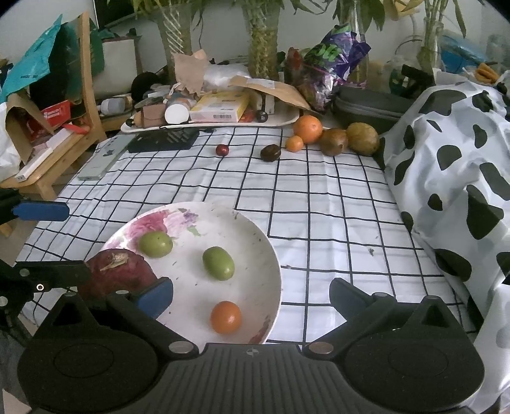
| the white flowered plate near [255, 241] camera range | 24 centimeters. |
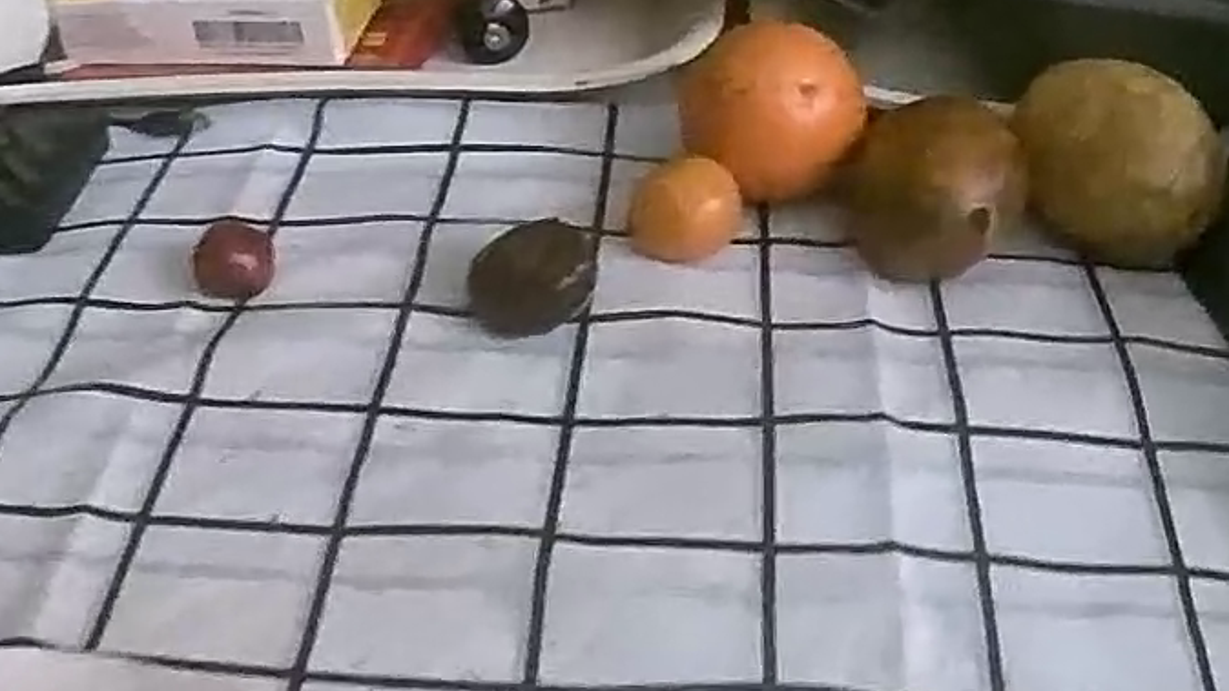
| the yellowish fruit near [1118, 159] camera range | 34 centimeters. |
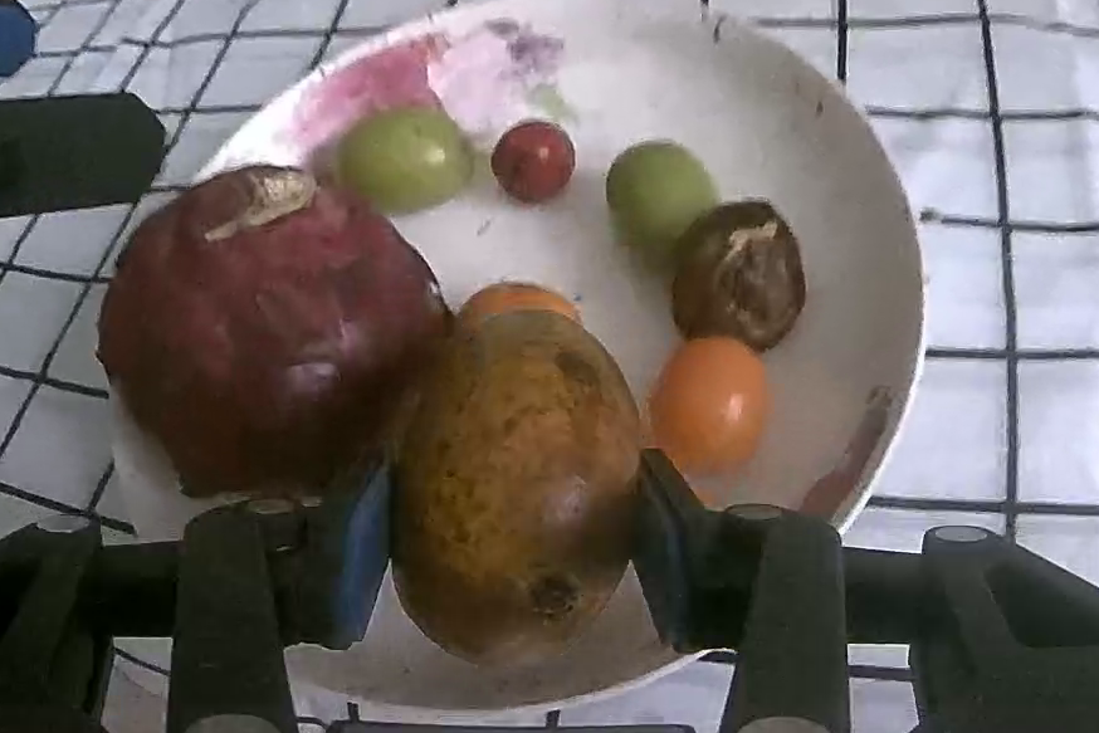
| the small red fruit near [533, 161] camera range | 25 centimeters. |
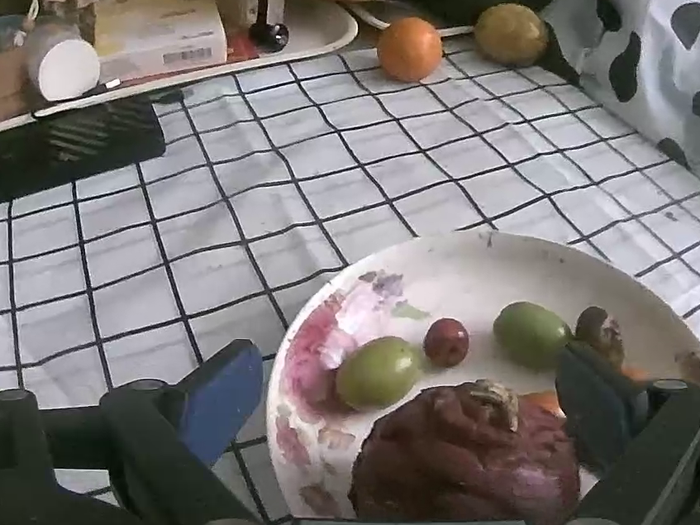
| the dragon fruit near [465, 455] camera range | 17 centimeters. |
